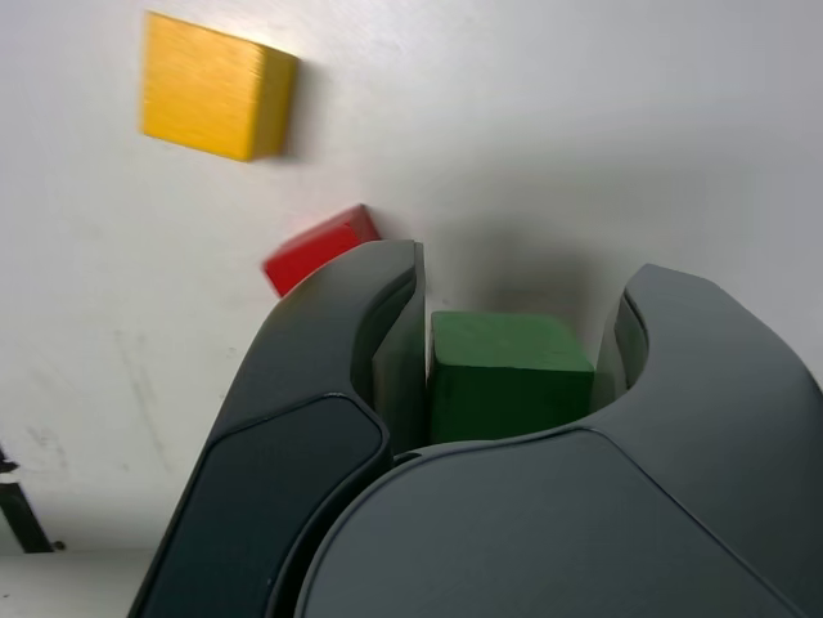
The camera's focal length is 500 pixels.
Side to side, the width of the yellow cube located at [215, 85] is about 3.9cm.
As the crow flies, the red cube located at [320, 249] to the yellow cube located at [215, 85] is 6.7cm.
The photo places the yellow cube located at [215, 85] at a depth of 17.0cm.
